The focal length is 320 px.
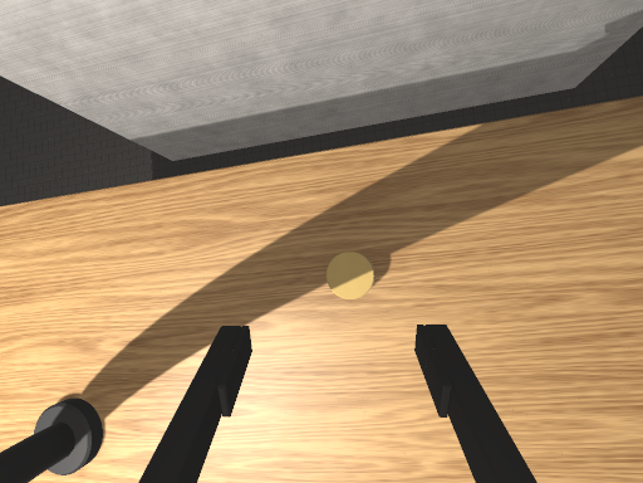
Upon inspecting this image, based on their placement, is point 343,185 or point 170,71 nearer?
point 343,185

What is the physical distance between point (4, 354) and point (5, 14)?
1.889 feet

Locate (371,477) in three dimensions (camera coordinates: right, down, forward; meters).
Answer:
(0.056, 0.266, 0.362)

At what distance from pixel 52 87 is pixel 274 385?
2.907 feet

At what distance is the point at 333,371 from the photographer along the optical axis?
378 millimetres

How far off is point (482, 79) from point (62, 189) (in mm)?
1676

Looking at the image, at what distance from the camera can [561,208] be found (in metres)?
0.346

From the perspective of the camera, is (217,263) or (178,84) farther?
(178,84)

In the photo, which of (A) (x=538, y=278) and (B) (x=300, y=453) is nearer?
(A) (x=538, y=278)

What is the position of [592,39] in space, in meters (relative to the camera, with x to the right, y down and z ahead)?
(0.681, -0.507, 0.807)

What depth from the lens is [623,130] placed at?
0.340 meters

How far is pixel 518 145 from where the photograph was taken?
358 mm

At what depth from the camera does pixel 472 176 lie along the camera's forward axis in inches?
14.35

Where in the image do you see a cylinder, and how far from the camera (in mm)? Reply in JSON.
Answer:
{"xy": [351, 274], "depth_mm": 351}

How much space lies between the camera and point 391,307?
0.371 m

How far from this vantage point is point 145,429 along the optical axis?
1.365ft

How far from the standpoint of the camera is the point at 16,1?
0.541 meters

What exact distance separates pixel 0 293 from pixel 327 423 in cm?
50.7
